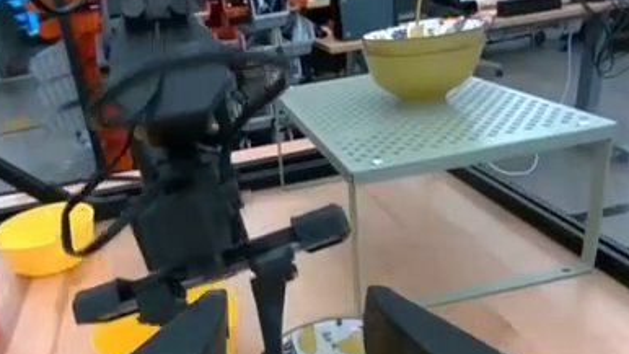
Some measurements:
Is the spot at pixel (496, 26) nearer than 600 cm to the camera or not? (Y/N)
Y.

Which one's further back, the spot at pixel (158, 278) or the spot at pixel (429, 216)? Answer in a sentence.
It's the spot at pixel (429, 216).

Looking at this photo, what's the depth of the spot at pixel (590, 72)? Tell me briefly.
Looks like 300.0 cm.

Under 130 cm from the camera, the spot at pixel (70, 139)? (Y/N)
N.

what depth is the spot at pixel (294, 113) at
Tell me briefly.
57.5 cm, roughly.

Estimate the camera's range to the spot at pixel (582, 269). Answer in a sentence.
That's 50.1 cm.

